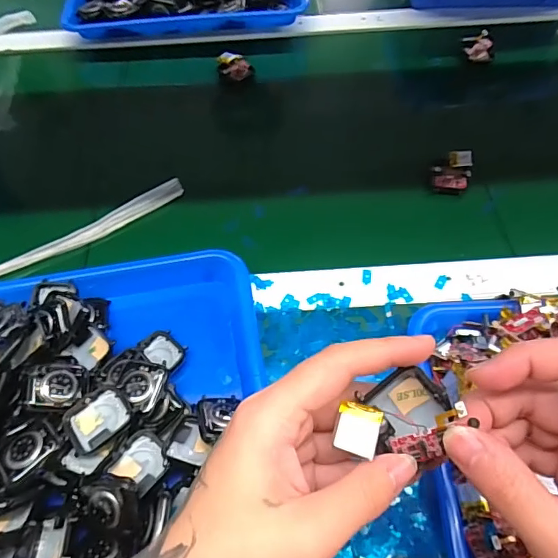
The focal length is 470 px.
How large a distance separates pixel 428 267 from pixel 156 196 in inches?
11.04

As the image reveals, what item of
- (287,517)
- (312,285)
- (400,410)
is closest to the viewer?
(287,517)

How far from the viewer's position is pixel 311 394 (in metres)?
0.19

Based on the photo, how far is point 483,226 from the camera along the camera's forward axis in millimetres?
469

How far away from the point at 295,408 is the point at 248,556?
0.181 ft

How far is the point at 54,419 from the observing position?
33.3cm

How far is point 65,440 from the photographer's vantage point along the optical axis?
32.1cm

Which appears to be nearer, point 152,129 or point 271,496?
point 271,496

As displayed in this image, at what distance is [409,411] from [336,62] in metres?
0.63

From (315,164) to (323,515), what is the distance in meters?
1.05

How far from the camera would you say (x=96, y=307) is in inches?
15.99

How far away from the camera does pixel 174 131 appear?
1896 millimetres

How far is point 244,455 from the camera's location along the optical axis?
18.2 centimetres

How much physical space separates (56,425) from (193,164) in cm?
171.6

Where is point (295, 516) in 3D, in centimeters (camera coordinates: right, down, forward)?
(0.6, 9.0, 17.7)

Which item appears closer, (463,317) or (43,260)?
(463,317)

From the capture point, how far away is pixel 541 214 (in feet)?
1.85

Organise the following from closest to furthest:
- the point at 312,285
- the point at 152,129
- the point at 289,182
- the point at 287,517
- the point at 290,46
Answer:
the point at 287,517, the point at 312,285, the point at 290,46, the point at 289,182, the point at 152,129

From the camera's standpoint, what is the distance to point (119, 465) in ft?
1.08

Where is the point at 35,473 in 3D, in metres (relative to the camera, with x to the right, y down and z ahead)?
(-0.160, 0.127, 0.307)

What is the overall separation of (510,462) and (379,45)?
0.68m

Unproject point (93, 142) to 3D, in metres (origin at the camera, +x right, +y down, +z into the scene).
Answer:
(-1.056, -0.775, 2.668)

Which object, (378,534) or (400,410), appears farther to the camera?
(378,534)
